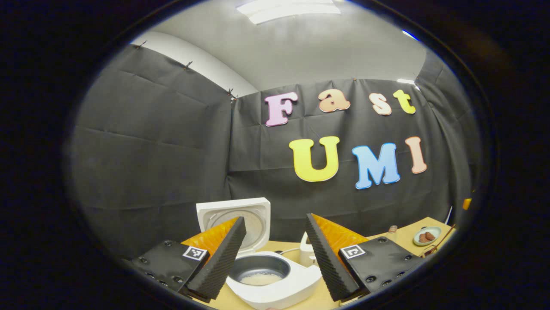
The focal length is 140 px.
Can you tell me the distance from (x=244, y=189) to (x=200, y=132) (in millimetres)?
590

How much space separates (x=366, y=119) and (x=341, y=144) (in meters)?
0.330

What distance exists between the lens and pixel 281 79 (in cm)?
269.0

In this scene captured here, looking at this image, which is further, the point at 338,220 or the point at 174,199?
the point at 338,220

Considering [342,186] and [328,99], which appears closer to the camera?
[342,186]

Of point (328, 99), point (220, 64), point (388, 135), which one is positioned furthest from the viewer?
point (220, 64)

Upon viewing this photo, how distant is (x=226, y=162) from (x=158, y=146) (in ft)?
1.969

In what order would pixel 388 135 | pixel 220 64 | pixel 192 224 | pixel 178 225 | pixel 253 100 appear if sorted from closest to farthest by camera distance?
pixel 178 225, pixel 192 224, pixel 388 135, pixel 253 100, pixel 220 64

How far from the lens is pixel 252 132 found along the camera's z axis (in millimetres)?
1125

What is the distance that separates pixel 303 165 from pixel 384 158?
60.9 centimetres

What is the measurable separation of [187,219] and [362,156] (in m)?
1.246

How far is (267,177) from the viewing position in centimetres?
96.0

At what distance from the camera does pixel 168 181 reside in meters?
0.614

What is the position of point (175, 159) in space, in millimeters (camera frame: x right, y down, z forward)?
(-615, 20, 687)

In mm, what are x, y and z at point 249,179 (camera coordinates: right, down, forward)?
(-197, 196, 1002)

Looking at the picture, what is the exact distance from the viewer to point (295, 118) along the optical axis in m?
1.045

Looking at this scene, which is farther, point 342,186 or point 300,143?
point 300,143

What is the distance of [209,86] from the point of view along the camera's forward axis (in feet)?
3.323

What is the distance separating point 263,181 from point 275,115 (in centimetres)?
62.0

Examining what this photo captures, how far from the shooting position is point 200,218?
0.320 m

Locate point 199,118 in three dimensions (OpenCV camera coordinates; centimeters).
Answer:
(-58.3, -32.8, 90.9)

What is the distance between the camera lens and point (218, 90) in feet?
3.758

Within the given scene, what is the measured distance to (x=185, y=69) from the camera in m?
0.724
